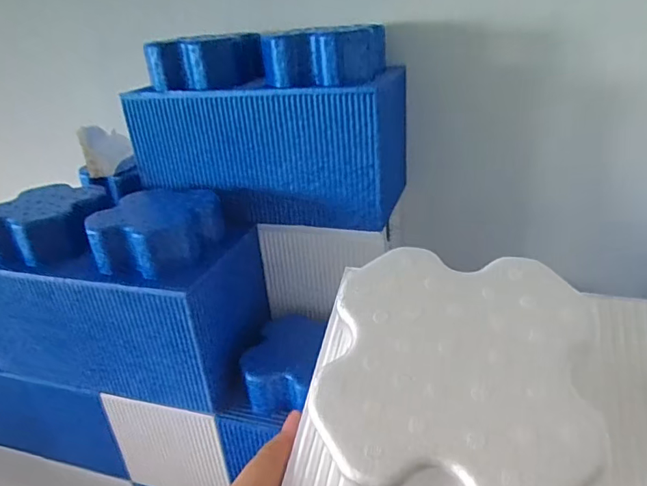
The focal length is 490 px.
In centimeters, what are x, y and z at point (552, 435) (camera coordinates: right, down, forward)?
(8.7, 7.4, 18.6)

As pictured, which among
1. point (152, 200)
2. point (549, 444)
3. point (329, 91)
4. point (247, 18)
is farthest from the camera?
point (247, 18)

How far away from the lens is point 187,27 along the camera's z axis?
72.16 inches

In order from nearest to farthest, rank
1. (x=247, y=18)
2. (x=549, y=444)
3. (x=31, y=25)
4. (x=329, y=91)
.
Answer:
(x=549, y=444) < (x=329, y=91) < (x=31, y=25) < (x=247, y=18)

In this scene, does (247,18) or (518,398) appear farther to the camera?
(247,18)

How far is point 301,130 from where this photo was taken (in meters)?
0.507

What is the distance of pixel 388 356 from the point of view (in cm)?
21.6

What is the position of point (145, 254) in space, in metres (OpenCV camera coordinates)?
(-0.170, 0.011, 0.465)

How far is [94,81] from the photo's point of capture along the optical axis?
174.4cm

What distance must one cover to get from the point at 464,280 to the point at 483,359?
4.2cm

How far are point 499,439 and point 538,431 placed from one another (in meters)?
0.015

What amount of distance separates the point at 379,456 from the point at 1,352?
0.587 metres

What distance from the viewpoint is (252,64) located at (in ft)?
1.874

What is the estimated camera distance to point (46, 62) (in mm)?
1612

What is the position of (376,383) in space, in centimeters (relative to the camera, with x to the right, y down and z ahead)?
(2.3, 6.1, 21.0)

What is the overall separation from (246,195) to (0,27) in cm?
135.9

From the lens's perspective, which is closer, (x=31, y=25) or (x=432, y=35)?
(x=432, y=35)

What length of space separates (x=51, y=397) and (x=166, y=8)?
1443mm

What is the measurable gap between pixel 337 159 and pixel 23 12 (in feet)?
4.778

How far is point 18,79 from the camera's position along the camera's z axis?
1510 mm

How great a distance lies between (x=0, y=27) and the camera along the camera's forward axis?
143.3cm

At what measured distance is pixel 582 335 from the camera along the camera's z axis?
20.9 centimetres

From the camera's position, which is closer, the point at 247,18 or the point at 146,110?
the point at 146,110
